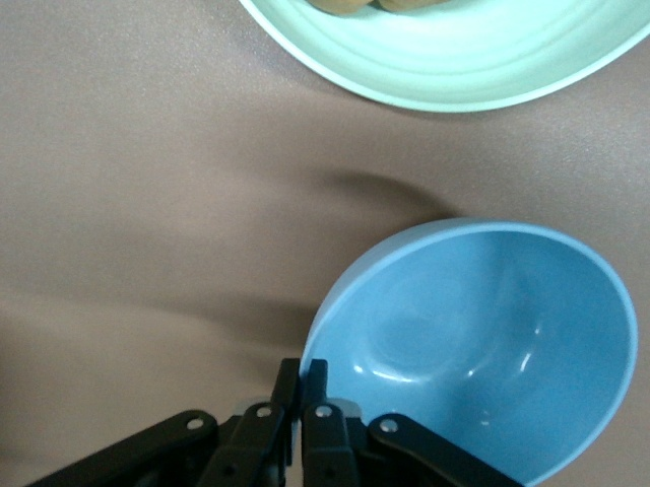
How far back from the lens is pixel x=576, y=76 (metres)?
Roughly 0.14 metres

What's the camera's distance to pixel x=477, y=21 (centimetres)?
Roughly 16 centimetres

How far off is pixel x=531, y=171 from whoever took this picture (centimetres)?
Roughly 19 centimetres

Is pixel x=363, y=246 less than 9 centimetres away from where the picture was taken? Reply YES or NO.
NO

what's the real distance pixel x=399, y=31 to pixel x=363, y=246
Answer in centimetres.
Roughly 10 centimetres

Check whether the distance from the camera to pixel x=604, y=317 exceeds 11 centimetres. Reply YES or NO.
YES

